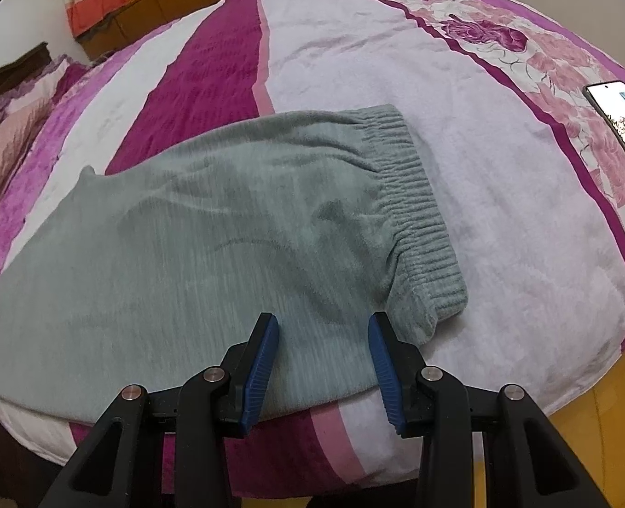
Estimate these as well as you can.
the bed at (484, 160) further than 20 cm from cam Answer: No
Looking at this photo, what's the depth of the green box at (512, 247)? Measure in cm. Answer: Not found
Point to the grey pants. Answer: (213, 233)
depth from camera for the surface at (488, 228)
Measure in cm. Answer: 11.6
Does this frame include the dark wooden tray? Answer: No
Can you estimate how far the surface at (518, 66) is from the surface at (320, 419)? Measure in cm. Answer: 31.9
